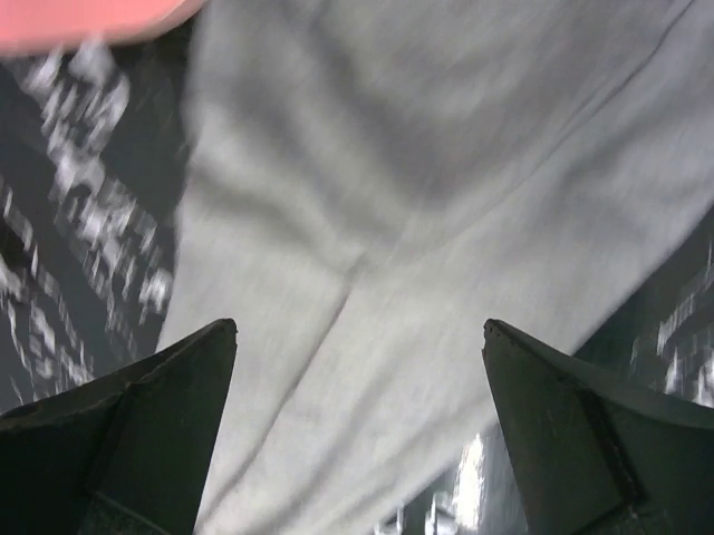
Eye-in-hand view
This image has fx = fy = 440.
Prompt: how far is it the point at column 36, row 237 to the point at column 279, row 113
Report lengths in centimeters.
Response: approximately 19.5 cm

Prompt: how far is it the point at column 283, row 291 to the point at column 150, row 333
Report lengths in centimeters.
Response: approximately 11.2 cm

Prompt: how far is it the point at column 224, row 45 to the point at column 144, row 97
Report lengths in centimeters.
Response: approximately 5.4 cm

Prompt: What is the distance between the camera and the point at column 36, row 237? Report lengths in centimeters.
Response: approximately 28.1 cm

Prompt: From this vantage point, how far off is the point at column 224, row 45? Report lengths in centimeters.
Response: approximately 19.8 cm

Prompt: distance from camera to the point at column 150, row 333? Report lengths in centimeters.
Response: approximately 29.5 cm

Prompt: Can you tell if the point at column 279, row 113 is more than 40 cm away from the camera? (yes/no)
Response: no

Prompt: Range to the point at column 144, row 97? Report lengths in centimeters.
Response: approximately 21.9 cm

